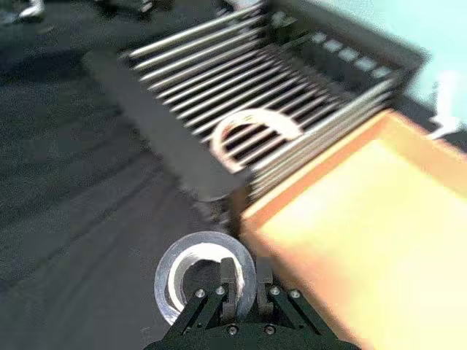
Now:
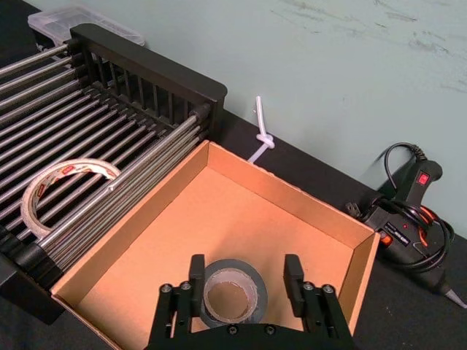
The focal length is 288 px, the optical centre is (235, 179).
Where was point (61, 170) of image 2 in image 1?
[243, 117]
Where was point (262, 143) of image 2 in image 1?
[437, 126]
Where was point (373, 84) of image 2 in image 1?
out of view
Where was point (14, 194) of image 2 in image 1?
[204, 130]
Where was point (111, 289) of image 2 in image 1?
[278, 231]
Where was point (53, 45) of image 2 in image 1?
[233, 9]
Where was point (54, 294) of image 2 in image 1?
[246, 218]
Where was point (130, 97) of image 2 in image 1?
[305, 60]
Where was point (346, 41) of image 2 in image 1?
out of view
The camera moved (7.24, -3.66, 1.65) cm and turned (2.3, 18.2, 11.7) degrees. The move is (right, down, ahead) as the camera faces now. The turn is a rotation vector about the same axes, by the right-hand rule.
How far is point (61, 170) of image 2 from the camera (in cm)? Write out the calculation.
In image 1: (243, 117)
Lens distortion: small
Corrected for the turn = (243, 117) rotated by (-2.3, -18.2, -11.7) degrees = (138, 136)
Shift in x = 138 − 61 = 77 px
Pixels from centre = 138 − 235 = -97 px
Depth = (focal length × move right − pixels from centre × move ahead) ÷ shift = (288 × 7.24 − (-97) × 1.65) ÷ 77 = (2085.12 − (-160.05)) ÷ 77 = 2245.17 ÷ 77 = 29.2 cm
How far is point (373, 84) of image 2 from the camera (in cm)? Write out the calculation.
In image 1: out of view, so can't triangulate
Estimated depth ≈ 29.0 cm
